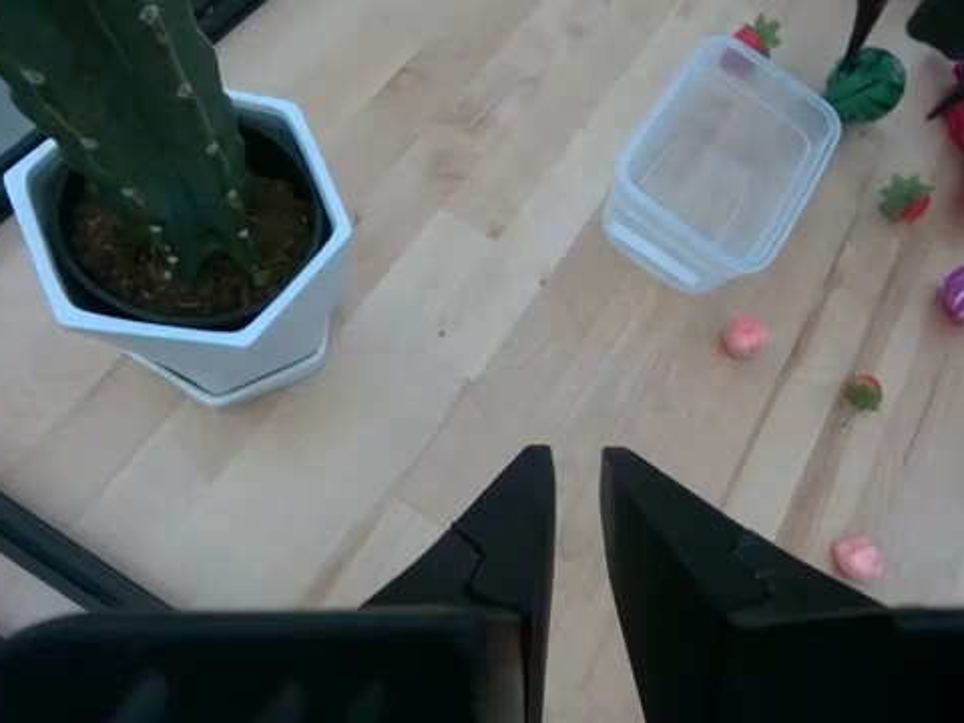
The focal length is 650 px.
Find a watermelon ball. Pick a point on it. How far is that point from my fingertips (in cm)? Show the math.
Where the fingertips would meet: at (583, 481), depth: about 11.0 cm
Watermelon ball: at (868, 81), depth: about 53.7 cm
Forward = object depth - fingertip depth = 53.7 - 11.0 = 42.7 cm
Right of the fingertips: about 27.8 cm
Down from the fingertips: about -25.8 cm
Straight-line distance = sqrt(forward^2 + right^2 + down^2) = sqrt(42.7^2 + 27.8^2 + (-25.8)^2) = 57.1 cm
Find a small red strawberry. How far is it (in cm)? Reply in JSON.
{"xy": [904, 203], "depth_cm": 55.2}
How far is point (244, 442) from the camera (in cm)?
39.5
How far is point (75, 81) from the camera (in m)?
0.178
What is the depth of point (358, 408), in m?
0.416
